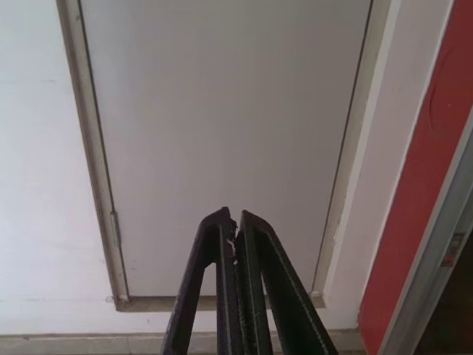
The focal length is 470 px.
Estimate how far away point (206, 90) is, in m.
0.916
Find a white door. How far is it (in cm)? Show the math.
Position in the image: (220, 126)
Edges: (103, 138), (342, 138)
Span in pixels = 342 − 103 = 239 px
Real span ≈ 49.8 cm
Depth = focal length × real span ÷ span in pixels = 470 × 49.8 ÷ 239 = 97.9 cm
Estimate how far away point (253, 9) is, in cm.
81.9
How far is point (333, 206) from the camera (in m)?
1.093
